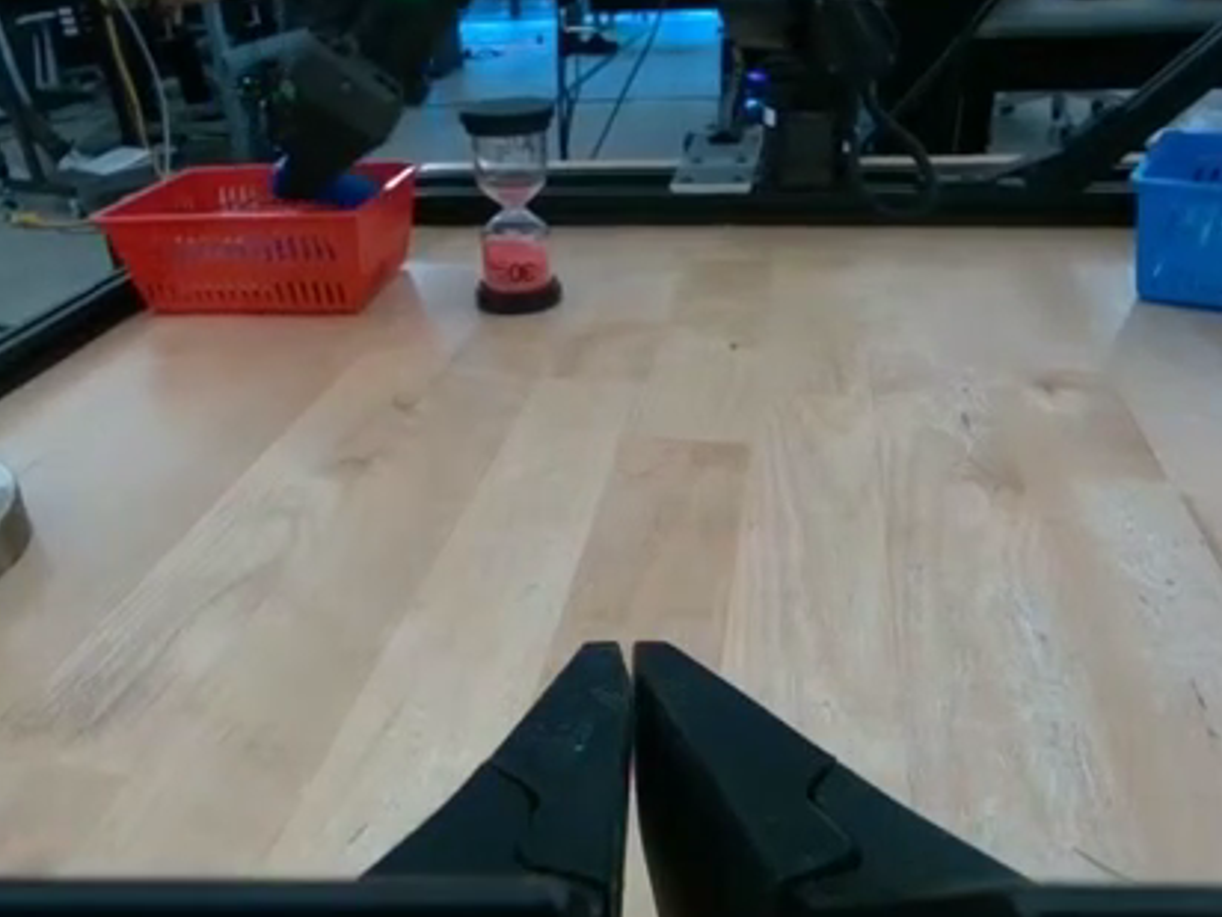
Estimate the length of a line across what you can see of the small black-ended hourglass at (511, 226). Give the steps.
Real span ~ 10.2 cm
Opposite edges: (505, 99), (515, 312)
Span in pixels = sqrt((515 - 505)**2 + (312 - 99)**2) = 213 px
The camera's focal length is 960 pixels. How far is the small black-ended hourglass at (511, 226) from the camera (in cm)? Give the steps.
Depth = focal length * real span / span in pixels = 960 * 10.2 / 213 = 46.0 cm
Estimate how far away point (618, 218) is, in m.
0.613
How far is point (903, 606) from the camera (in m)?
0.274
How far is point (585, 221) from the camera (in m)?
0.620
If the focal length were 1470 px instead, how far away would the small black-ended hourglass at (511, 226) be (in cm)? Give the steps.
Depth = focal length * real span / span in pixels = 1470 * 10.2 / 213 = 70.4 cm
